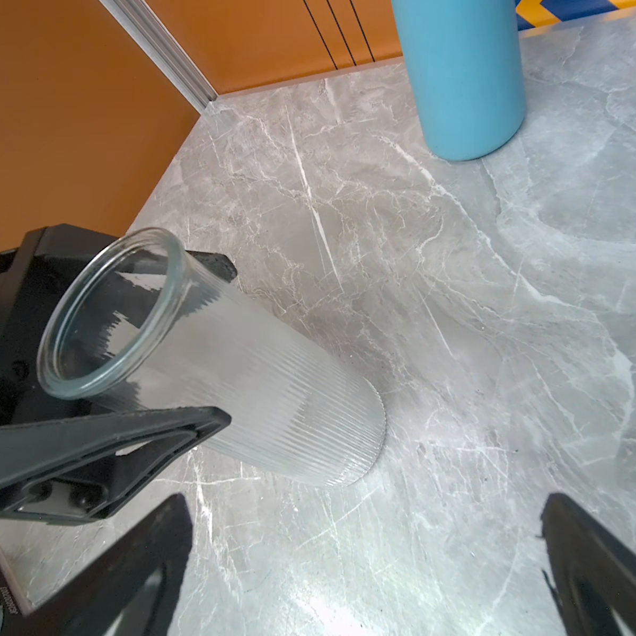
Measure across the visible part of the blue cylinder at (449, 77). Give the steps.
True size ≈ 9.2 cm
Endpoints: (410, 82), (522, 69)
Size in the image = √((522 − 410)² + (82 − 69)²) = 113 px
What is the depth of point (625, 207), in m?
0.27
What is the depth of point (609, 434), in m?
0.22
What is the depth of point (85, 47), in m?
0.60
